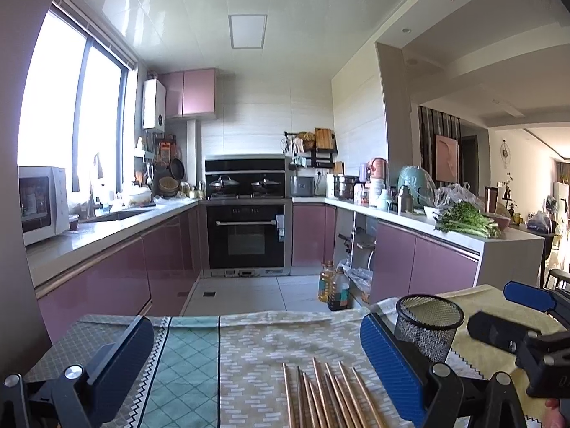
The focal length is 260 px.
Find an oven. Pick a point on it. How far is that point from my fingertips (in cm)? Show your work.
Where the fingertips would meet: at (256, 311), depth ≈ 13.1 cm
Oven: at (246, 240), depth ≈ 252.2 cm
Ahead = object depth − fingertip depth = 252.2 − 13.1 = 239.1 cm
Right of the fingertips ≈ -10.2 cm
Down from the fingertips ≈ -7.1 cm
Straight-line distance = √(ahead² + right² + down²) = √(239.1² + (-10.2)² + (-7.1)²) = 239.4 cm
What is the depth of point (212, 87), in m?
2.401
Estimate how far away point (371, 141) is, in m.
1.956
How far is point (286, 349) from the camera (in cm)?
34.3
